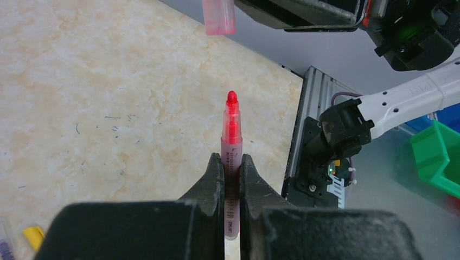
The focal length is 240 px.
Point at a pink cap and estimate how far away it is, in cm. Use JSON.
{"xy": [224, 28], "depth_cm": 9.0}
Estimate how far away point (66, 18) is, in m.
0.477
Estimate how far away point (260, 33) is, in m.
0.676
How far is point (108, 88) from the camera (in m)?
0.427
